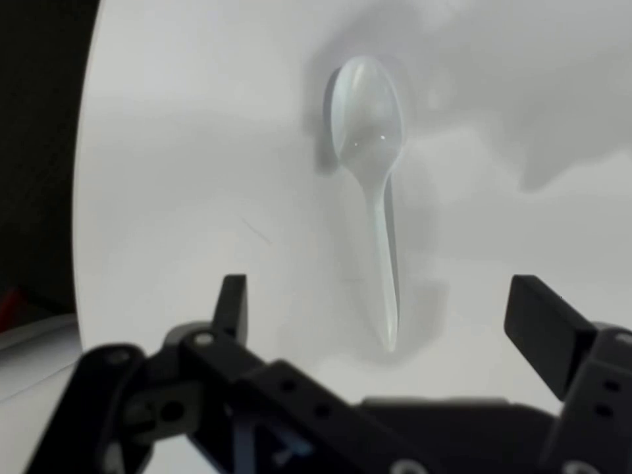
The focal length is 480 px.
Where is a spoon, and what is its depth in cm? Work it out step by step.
Position in the image: (367, 124)
Opposite edges: (356, 56), (396, 337)
Span in pixels = √((396 - 356)² + (337 - 56)²) = 284 px
Real span ≈ 13.9 cm
Distance from the camera = focal length · real span / span in pixels = 480 · 13.9 / 284 = 23.5 cm
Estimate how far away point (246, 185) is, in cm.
23.4
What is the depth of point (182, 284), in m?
0.256
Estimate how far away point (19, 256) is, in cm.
112.5
